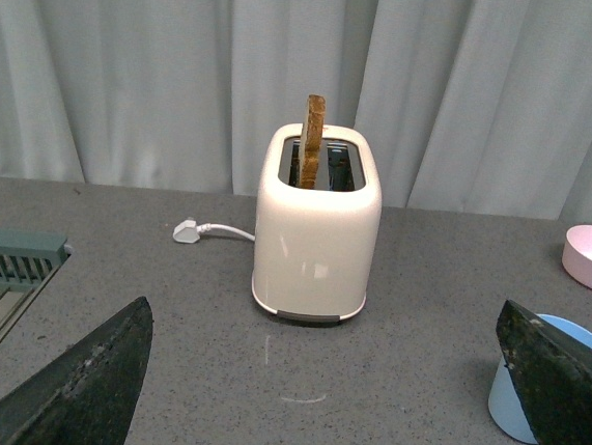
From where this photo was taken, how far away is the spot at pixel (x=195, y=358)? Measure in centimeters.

42.4 cm

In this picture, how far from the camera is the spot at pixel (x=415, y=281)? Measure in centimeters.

56.1 cm

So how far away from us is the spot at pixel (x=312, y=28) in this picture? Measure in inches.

23.3 in

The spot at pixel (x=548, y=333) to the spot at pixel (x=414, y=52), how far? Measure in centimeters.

59.4 cm

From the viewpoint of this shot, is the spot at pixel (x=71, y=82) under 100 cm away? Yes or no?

Yes

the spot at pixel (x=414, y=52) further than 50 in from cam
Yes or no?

No

